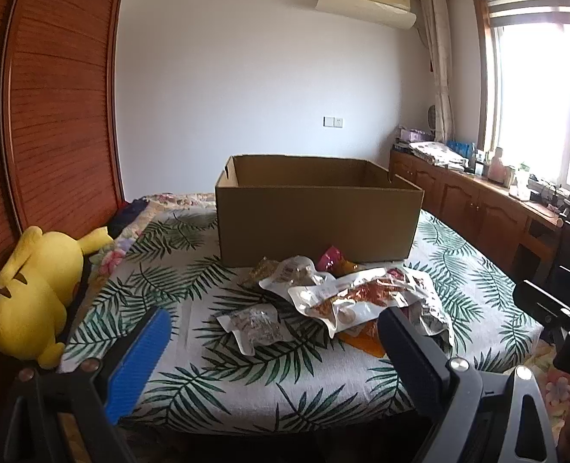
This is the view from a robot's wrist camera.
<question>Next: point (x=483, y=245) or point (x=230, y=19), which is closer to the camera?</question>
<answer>point (x=483, y=245)</answer>
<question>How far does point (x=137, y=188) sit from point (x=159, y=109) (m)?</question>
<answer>0.76 m</answer>
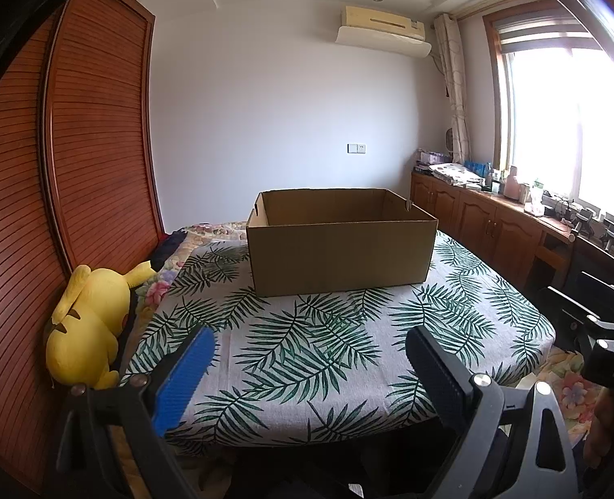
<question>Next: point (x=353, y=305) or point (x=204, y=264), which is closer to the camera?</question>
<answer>point (x=353, y=305)</answer>
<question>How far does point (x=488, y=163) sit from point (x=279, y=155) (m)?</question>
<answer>1.80 m</answer>
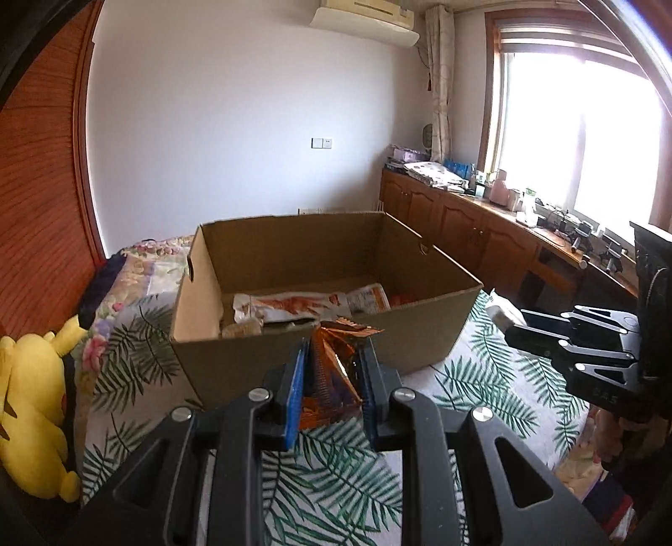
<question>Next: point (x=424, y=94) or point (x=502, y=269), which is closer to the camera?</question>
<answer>point (x=502, y=269)</answer>
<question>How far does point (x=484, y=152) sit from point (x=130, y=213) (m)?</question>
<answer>2.78 m</answer>
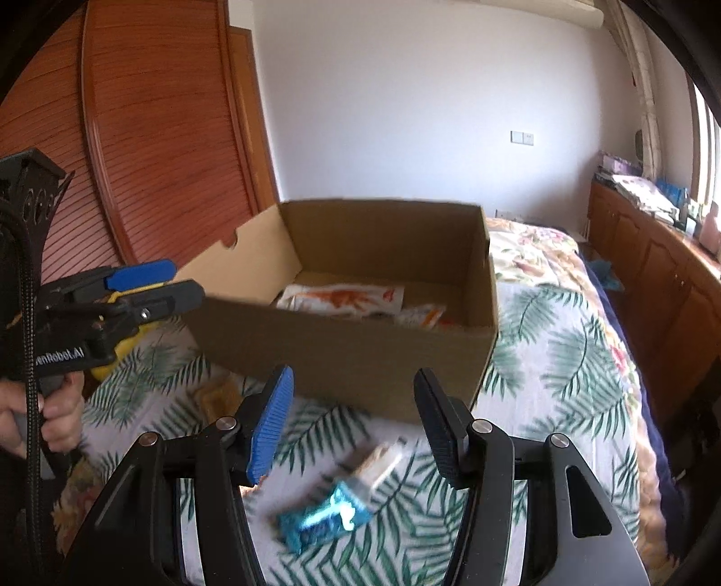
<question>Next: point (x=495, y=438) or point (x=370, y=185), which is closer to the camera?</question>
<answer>point (x=495, y=438)</answer>
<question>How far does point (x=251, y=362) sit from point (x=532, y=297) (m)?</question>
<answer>0.37 m</answer>
